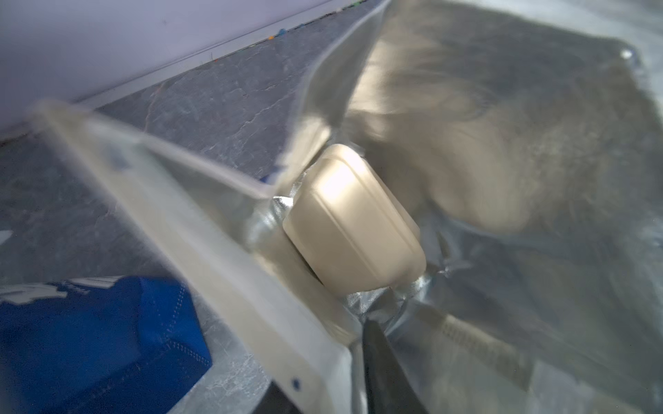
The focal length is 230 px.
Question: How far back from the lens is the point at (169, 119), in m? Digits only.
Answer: 0.343

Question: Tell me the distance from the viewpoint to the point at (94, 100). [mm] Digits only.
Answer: 343

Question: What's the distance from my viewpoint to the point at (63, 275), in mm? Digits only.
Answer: 310

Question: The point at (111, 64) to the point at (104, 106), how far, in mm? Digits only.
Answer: 57

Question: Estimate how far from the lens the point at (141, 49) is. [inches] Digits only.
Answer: 13.3

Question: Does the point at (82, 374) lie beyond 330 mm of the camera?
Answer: No.

